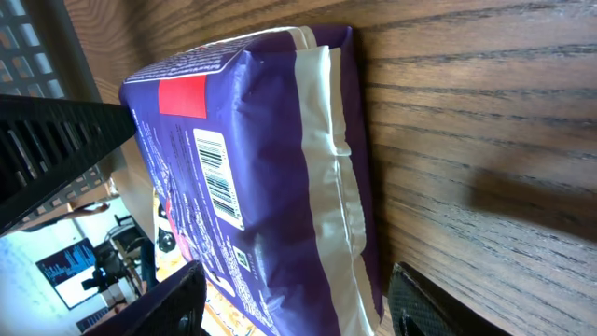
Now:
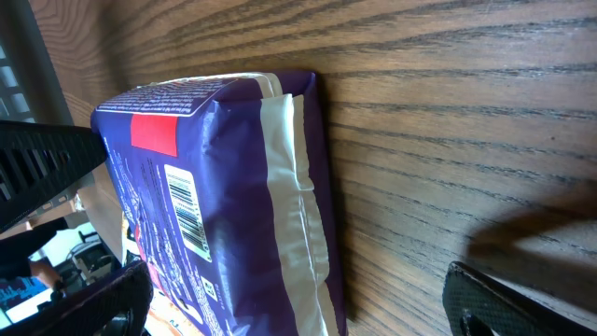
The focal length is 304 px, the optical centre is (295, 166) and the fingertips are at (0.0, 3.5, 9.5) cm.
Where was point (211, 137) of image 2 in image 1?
[242, 92]
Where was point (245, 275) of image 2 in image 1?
[279, 244]
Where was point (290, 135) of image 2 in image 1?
[326, 93]
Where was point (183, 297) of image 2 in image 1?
[215, 269]
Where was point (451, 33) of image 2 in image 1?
out of view
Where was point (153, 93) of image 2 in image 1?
[179, 59]
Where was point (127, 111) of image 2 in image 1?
[154, 78]
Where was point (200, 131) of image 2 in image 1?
[230, 86]
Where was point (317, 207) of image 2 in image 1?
[354, 175]
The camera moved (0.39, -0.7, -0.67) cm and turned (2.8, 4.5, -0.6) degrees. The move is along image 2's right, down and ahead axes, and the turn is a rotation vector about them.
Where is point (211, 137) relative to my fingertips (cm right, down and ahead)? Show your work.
Match in image 1: (242, 92)
Lens distortion: small
Corrected for the turn = (242, 92) rotated by (-2.8, -4.5, 0.6) degrees = (218, 106)
Parallax in y = 106 − 137 = -31 px
Pixels from centre = 106 − 166 = -60 px
Depth = (focal length × move down − pixels from centre × move ahead) ÷ parallax = (304 × (-0.7) − (-60) × (-0.67)) ÷ (-31) = (-212.8 − 40.2) ÷ (-31) = -253 ÷ (-31) = 8.2 cm
Right of the camera = (x − centre x) × depth ÷ focal length = (211 − 295) × 8.2 ÷ 304 = -2.3 cm
Down from the camera = (y − centre y) × depth ÷ focal length = (137 − 166) × 8.2 ÷ 304 = -0.8 cm
Offset = (right, down, depth) − fingertips = (-2.3, -0.8, 8.2) − (0.0, 3.5, 9.5) = (-2.3, -4.3, -1.3) cm
Between the fingers? no
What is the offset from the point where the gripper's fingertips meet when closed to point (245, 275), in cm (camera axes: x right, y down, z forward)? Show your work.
Match in image 1: (279, 244)
Lens distortion: small
Corrected for the turn = (279, 244) rotated by (-2.8, -4.5, 0.6) degrees = (254, 260)
Parallax in y = 260 − 275 = -15 px
Pixels from centre = 260 − 166 = 94 px
Depth = (focal length × move down − pixels from centre × move ahead) ÷ parallax = (304 × (-0.7) − 94 × (-0.67)) ÷ (-15) = (-212.8 − (-62.98)) ÷ (-15) = -149.82 ÷ (-15) = 10.0 cm
Right of the camera = (x − centre x) × depth ÷ focal length = (245 − 295) × 10.0 ÷ 304 = -1.6 cm
Down from the camera = (y − centre y) × depth ÷ focal length = (275 − 166) × 10.0 ÷ 304 = 3.6 cm
Offset = (right, down, depth) − fingertips = (-1.6, 3.6, 10.0) − (0.0, 3.5, 9.5) = (-1.6, 0.1, 0.5) cm
Between the fingers? yes
